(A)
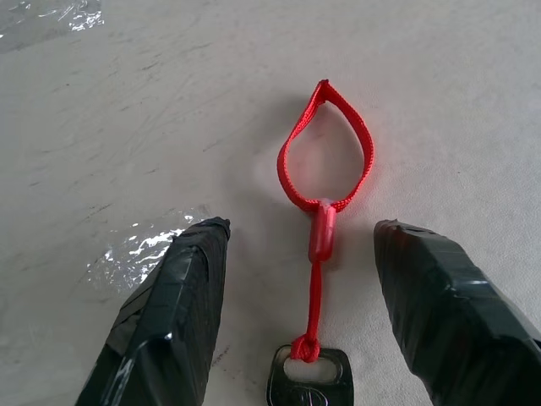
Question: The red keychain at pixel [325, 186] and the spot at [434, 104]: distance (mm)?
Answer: 52

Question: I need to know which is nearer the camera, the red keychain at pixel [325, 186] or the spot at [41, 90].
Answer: red keychain at pixel [325, 186]

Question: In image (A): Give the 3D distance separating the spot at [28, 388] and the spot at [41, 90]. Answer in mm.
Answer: 116

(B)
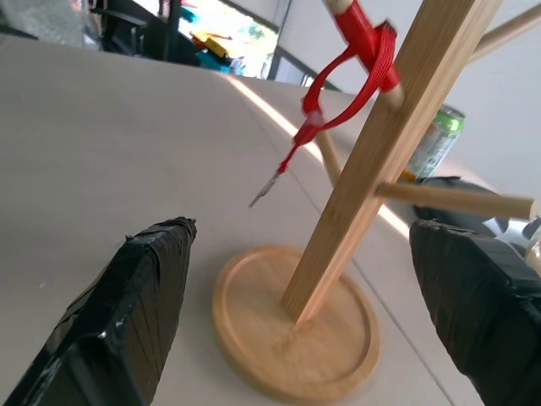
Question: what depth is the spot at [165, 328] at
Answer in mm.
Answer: 76

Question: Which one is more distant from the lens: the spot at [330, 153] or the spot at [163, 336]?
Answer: spot at [330, 153]

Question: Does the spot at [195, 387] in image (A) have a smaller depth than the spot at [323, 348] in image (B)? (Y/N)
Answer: Y.

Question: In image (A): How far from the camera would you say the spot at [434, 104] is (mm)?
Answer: 121

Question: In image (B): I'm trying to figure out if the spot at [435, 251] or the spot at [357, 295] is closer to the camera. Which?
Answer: spot at [435, 251]

